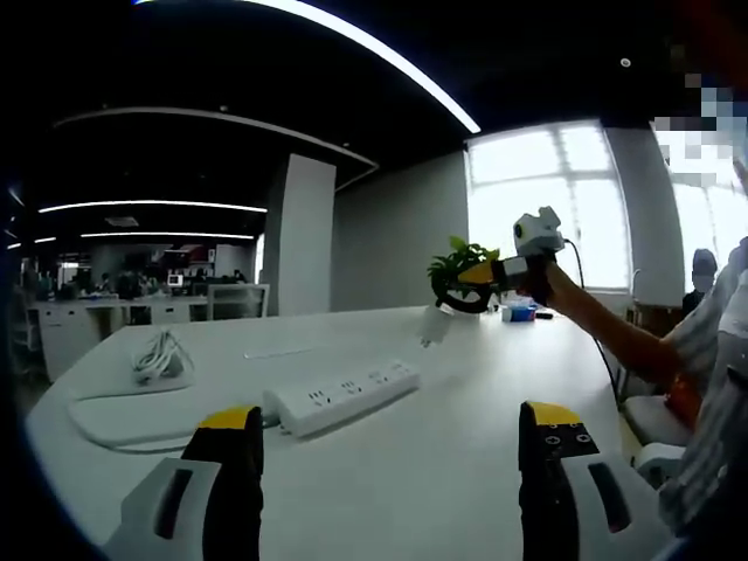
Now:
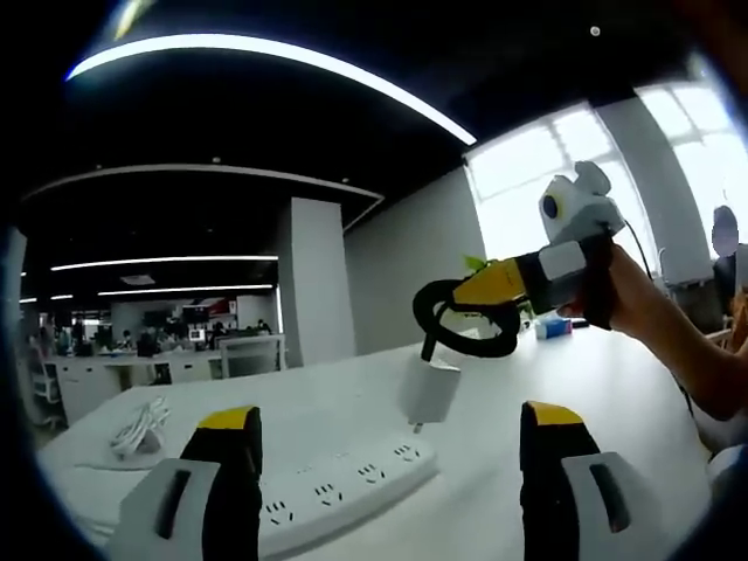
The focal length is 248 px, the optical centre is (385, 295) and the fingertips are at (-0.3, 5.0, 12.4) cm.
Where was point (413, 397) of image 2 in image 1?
[425, 327]
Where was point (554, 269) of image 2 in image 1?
[510, 270]
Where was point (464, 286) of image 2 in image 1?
[464, 273]
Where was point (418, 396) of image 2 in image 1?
[429, 326]
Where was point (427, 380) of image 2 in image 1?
[435, 318]
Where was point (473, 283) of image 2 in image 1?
[470, 271]
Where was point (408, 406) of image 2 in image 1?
[422, 331]
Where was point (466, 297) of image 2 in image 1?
[465, 278]
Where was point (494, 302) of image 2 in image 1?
[479, 282]
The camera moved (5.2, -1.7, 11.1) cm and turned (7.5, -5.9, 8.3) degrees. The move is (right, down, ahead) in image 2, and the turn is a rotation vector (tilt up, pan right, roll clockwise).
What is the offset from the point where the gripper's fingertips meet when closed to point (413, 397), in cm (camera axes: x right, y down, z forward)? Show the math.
Same point in image 1: (425, 327)
Lens distortion: too large to triangulate
Estimated depth ≈ 17.2 cm
Right of the camera ≈ 2.0 cm
Down from the camera ≈ 7.5 cm
Offset = (right, down, depth) − fingertips = (2.0, 7.5, 17.2) − (-0.3, 5.0, 12.4) = (2.3, 2.5, 4.8) cm
Between the fingers? no
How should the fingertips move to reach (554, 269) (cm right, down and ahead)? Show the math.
Same point in image 1: (510, 270)
Lens distortion: too large to triangulate
Estimated depth ≈ 13.3 cm
Right of the camera ≈ 10.9 cm
Down from the camera ≈ -1.7 cm
Offset = (right, down, depth) − fingertips = (10.9, -1.7, 13.3) − (-0.3, 5.0, 12.4) = (11.2, -6.7, 0.9) cm
Between the fingers? no
